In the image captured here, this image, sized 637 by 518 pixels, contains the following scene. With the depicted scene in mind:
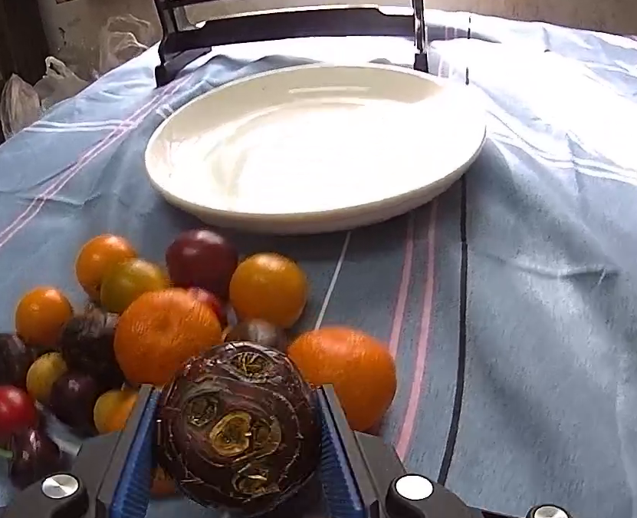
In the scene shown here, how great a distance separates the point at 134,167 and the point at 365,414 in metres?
0.294

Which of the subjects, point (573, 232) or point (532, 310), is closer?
point (532, 310)

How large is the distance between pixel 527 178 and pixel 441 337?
0.494 feet

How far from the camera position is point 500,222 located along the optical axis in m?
0.282

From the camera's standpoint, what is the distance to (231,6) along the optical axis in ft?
4.123

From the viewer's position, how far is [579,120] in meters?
0.396

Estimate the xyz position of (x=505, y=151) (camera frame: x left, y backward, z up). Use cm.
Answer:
(-14.3, -33.2, 8.0)

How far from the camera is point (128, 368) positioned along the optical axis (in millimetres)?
177

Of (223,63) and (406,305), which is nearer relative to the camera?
(406,305)

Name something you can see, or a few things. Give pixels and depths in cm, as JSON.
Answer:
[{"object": "small tomato", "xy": [8, 410], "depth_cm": 17.4}]

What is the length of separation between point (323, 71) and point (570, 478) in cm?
40.3

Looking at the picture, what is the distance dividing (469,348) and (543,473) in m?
0.071

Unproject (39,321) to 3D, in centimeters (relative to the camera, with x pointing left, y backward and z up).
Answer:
(14.5, -21.5, -3.3)

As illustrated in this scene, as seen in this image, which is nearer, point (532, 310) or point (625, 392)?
point (625, 392)

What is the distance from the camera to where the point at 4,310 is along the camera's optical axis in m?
0.261

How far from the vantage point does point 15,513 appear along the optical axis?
5.8 centimetres

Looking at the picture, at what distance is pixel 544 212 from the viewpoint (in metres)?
0.275

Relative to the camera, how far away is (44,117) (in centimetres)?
51.6
